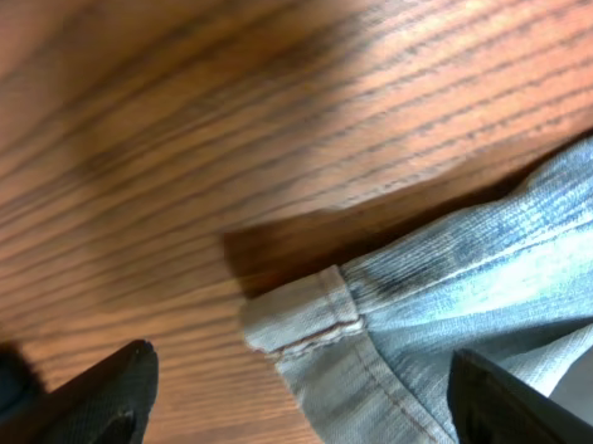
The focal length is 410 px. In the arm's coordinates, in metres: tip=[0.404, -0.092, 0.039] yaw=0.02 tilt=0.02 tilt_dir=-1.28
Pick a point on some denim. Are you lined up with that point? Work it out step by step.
Denim: at (552, 279)
Going straight down, the gripper lands at: (302, 255)
Gap right in the picture: about 0.082 m
Gap up in the picture: about -0.005 m
Picture right, in the arm's axes = (cos(yaw), sin(yaw)) = (cos(0.02), sin(0.02)) = (1.000, 0.020)
Picture up, in the arm's axes = (-sin(yaw), cos(yaw)) = (-0.020, 1.000)
Move = gap right * picture right + gap up * picture up = 0.082 * (1.000, 0.020) + (-0.005) * (-0.020, 1.000) = (0.082, -0.003) m
New position = tip + move = (0.404, -0.092) + (0.082, -0.003) = (0.486, -0.095) m
Length of the move = sqrt(0.082^2 + (-0.003)^2) = 0.082 m
Lined up (within 0.02 m)? 0.082 >= 0.02, so no
